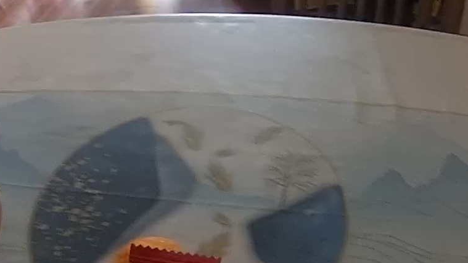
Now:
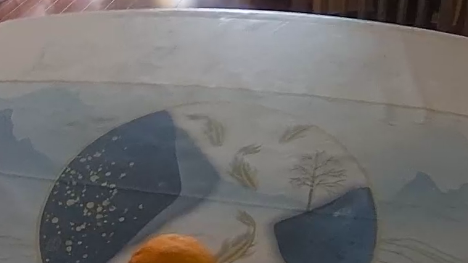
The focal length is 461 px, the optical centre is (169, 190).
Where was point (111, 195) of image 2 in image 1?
[95, 201]
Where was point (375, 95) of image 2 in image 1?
[347, 95]
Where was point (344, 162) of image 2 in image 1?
[316, 161]
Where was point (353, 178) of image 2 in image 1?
[324, 177]
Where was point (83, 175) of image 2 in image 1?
[68, 182]
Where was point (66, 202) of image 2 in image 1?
[53, 209]
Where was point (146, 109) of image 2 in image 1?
[126, 116]
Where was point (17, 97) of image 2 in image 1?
[3, 108]
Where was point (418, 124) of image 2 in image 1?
[389, 121]
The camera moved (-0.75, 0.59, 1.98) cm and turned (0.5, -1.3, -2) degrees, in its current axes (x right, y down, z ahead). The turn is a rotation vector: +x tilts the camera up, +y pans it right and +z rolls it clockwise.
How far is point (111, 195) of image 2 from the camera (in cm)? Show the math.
In image 1: (95, 201)
Lens distortion: small
Without the rotation = (95, 201) rotated by (-0.5, 1.3, 2) degrees = (105, 203)
Shift in y = 203 − 195 = 8 px, too small to triangulate
Depth ≈ 34.7 cm
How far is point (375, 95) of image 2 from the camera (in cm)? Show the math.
In image 1: (347, 95)
Lens distortion: too large to triangulate
Depth ≈ 39.8 cm
